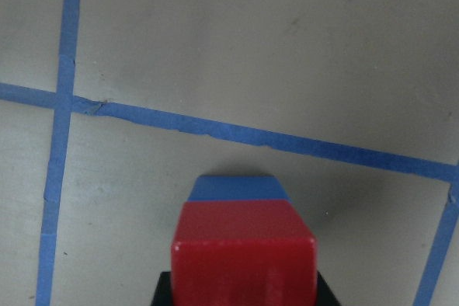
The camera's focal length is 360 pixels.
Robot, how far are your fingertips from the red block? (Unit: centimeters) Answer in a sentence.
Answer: I'd put it at 4.0cm.
